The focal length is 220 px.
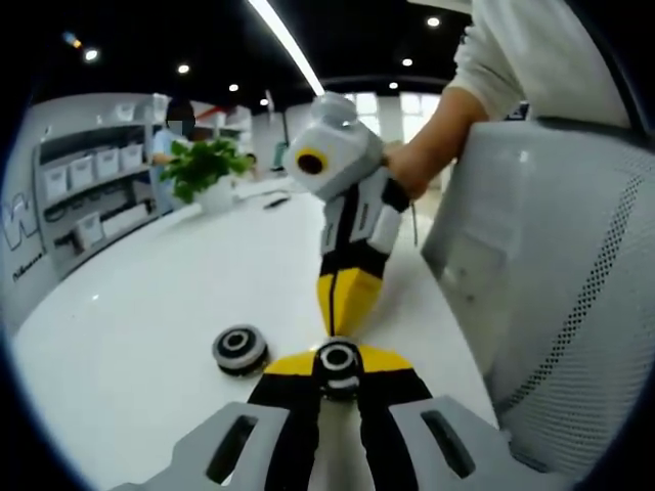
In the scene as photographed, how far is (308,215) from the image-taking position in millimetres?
488

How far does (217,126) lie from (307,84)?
2417 mm

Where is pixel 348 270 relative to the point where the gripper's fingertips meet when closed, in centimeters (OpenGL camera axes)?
(0.7, 4.5, -3.0)

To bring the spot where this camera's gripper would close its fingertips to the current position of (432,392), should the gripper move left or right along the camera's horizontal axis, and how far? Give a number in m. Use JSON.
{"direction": "right", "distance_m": 0.057}

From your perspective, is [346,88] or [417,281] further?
[346,88]

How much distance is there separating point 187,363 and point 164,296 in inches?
5.82

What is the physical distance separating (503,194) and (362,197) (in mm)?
153

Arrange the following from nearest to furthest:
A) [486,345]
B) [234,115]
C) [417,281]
[486,345] → [417,281] → [234,115]

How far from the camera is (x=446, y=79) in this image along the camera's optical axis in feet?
10.201

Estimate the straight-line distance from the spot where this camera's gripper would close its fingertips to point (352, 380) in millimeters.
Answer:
19

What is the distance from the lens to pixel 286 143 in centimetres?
191.1

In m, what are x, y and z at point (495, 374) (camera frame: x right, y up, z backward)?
(0.120, -0.092, -0.106)

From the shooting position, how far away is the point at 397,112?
13.978ft

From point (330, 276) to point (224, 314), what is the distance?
0.117 m

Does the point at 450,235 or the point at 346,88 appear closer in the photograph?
the point at 450,235

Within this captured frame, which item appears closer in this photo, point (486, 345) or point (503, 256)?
point (486, 345)

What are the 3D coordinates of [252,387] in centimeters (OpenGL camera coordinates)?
(-5.4, -9.2, -11.8)

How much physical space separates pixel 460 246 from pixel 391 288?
103 millimetres

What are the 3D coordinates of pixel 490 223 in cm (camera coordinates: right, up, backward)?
(16.6, 2.8, -18.4)

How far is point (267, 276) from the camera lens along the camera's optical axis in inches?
9.98

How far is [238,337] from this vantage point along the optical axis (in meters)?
0.139

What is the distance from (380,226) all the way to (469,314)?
129 mm

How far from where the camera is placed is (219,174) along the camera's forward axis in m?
0.653

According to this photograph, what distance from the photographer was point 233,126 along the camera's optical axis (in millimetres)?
3279

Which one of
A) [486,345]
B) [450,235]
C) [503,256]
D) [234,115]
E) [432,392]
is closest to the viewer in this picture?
[432,392]

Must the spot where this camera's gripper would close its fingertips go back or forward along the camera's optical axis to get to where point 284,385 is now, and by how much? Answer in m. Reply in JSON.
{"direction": "back", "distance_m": 0.047}

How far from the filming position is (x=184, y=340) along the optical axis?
155 millimetres
